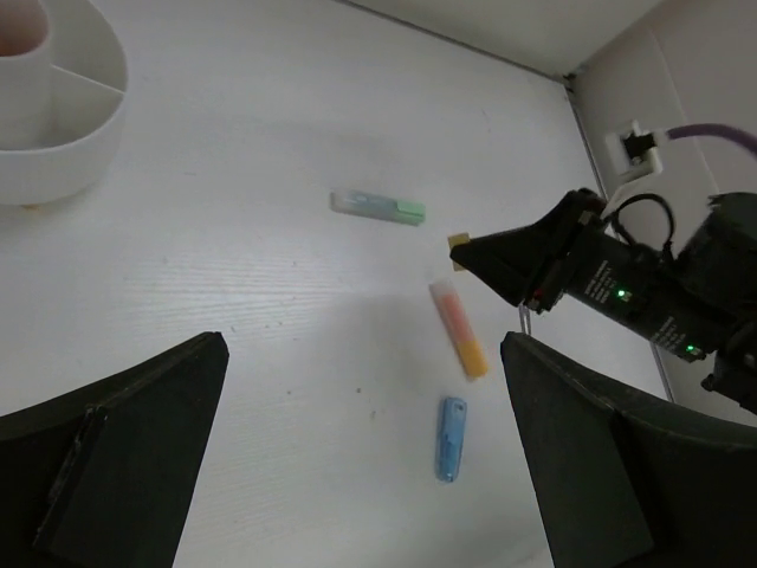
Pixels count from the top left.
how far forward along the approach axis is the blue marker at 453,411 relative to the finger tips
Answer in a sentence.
That'd be 0.125 m.
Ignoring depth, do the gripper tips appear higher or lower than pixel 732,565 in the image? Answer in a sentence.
The gripper tips are higher in the image.
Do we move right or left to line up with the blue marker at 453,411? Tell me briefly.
Going by the photo, right.
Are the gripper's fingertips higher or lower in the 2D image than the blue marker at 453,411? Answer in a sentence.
The gripper's fingertips are higher in the 2D image.
